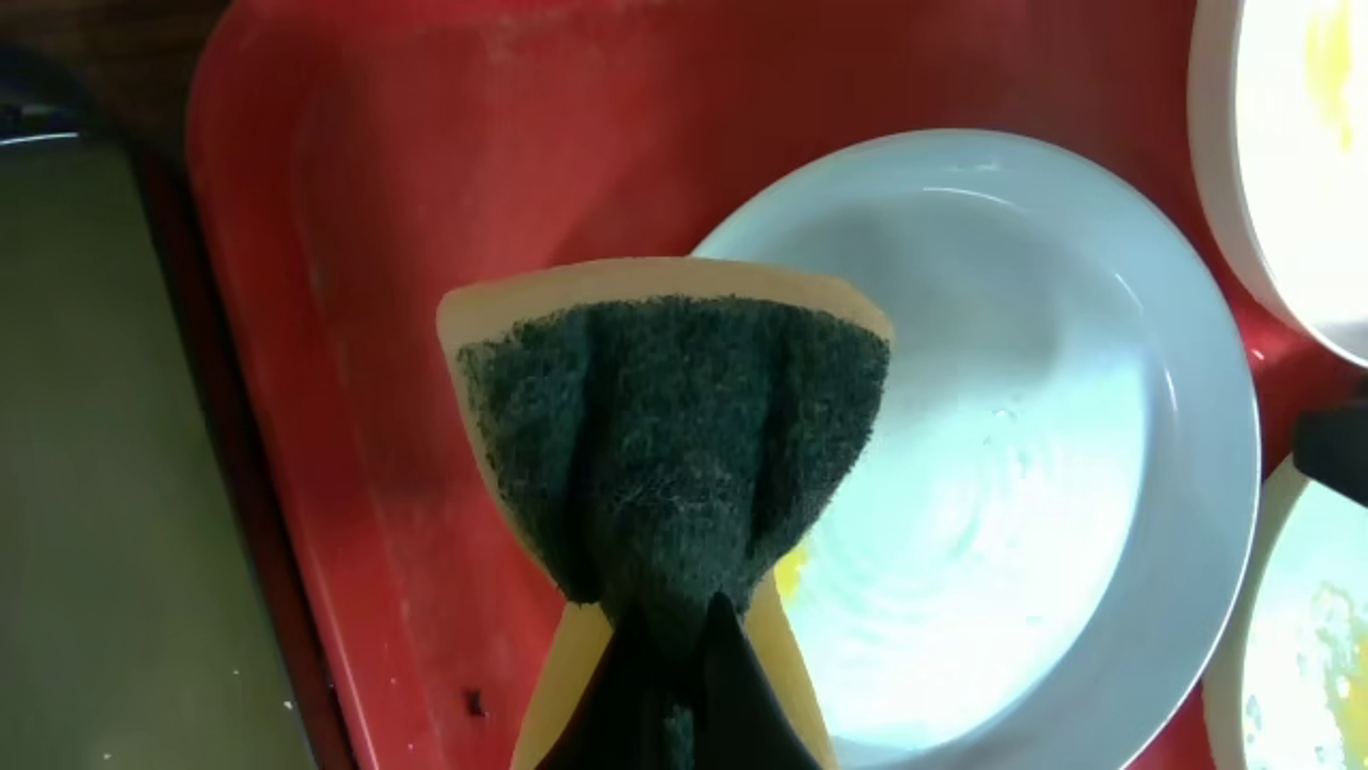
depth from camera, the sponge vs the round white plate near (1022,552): closer
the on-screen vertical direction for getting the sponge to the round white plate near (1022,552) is down
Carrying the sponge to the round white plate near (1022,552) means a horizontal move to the right in the frame.
